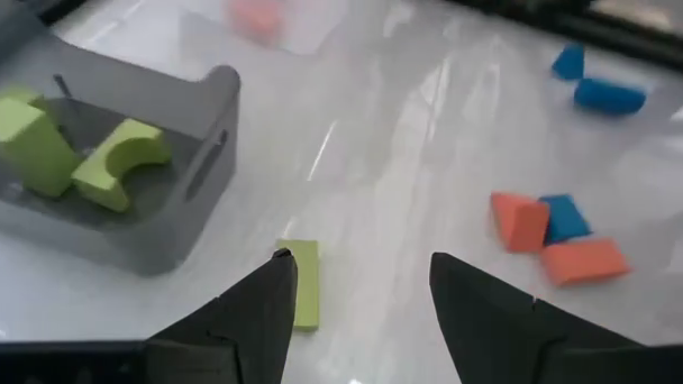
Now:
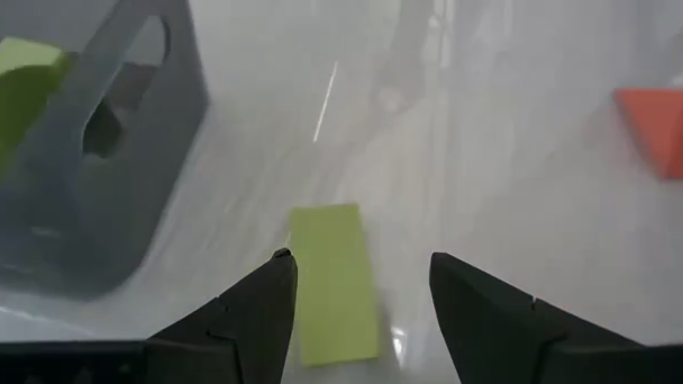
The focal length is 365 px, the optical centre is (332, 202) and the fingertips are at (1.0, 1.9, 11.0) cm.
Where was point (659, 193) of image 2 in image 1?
[506, 261]
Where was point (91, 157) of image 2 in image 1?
[184, 202]
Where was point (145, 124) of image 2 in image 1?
[208, 179]
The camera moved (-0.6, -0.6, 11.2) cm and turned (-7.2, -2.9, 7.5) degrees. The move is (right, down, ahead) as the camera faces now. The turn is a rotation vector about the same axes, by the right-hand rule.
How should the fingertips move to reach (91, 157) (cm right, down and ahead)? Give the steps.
Match in image 1: (184, 202)
Lens distortion: small
With the camera's turn undone = (184, 202) rotated by (7.2, 2.9, -7.5) degrees = (203, 174)
Parallax in x = 203 - 91 = 112 px
Pixels from centre = 203 - 332 = -129 px
Depth = (focal length · move right - pixels from centre · move ahead) / parallax = (365 · (-0.6) - (-129) · 11.2) / 112 = (-219 - (-1444.8)) / 112 = 1225.8 / 112 = 10.9 cm
Right of the camera = (x - centre x) · depth / focal length = (91 - 332) · 10.9 / 365 = -7.2 cm
Down from the camera = (y - centre y) · depth / focal length = (157 - 202) · 10.9 / 365 = -1.3 cm
Offset = (right, down, depth) - fingertips = (-7.2, -1.3, 10.9) - (1.0, 1.9, 11.0) = (-8.2, -3.2, -0.1) cm
Between the fingers? no
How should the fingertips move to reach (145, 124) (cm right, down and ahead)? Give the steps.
Match in image 1: (208, 179)
Lens distortion: small
With the camera's turn undone = (208, 179) rotated by (7.2, 2.9, -7.5) degrees = (222, 148)
Parallax in x = 222 - 145 = 77 px
Pixels from centre = 222 - 332 = -110 px
Depth = (focal length · move right - pixels from centre · move ahead) / parallax = (365 · (-0.6) - (-110) · 11.2) / 77 = (-219 - (-1232)) / 77 = 1013 / 77 = 13.2 cm
Right of the camera = (x - centre x) · depth / focal length = (145 - 332) · 13.2 / 365 = -6.8 cm
Down from the camera = (y - centre y) · depth / focal length = (124 - 202) · 13.2 / 365 = -2.8 cm
Offset = (right, down, depth) - fingertips = (-6.8, -2.8, 13.2) - (1.0, 1.9, 11.0) = (-7.8, -4.7, 2.2) cm
Between the fingers? no
